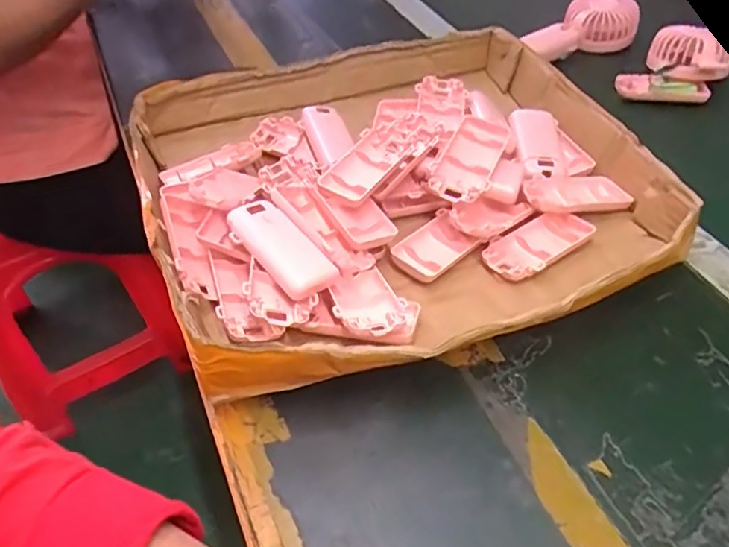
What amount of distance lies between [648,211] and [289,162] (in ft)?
1.013

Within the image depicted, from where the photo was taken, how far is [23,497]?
0.837 ft

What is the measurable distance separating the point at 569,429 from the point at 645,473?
0.051m

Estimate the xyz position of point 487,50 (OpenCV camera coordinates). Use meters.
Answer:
(0.135, -0.246, 0.638)

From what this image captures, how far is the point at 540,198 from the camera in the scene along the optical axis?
0.489 m

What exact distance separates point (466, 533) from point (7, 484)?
245 mm

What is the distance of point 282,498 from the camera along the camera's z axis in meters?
0.361

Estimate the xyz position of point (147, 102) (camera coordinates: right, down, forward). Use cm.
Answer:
(-19.9, -15.7, 53.3)

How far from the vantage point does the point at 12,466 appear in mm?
267

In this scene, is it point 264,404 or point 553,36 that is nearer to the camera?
point 264,404

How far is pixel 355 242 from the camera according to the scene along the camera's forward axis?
1.465ft

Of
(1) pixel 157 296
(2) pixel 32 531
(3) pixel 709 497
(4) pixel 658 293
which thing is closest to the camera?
(2) pixel 32 531

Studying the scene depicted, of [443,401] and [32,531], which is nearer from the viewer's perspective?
[32,531]

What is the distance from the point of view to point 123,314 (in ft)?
4.461

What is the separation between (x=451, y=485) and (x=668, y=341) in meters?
0.205

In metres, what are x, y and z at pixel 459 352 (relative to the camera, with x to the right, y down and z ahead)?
(0.070, 0.059, 0.428)

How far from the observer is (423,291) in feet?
1.520

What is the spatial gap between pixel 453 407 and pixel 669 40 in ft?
1.639

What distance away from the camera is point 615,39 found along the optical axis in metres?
0.680

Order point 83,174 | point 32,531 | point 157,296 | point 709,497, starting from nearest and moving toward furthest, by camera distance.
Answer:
point 32,531 → point 709,497 → point 83,174 → point 157,296

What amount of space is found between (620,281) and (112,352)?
3.082ft

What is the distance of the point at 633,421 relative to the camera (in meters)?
0.394

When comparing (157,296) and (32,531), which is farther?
(157,296)
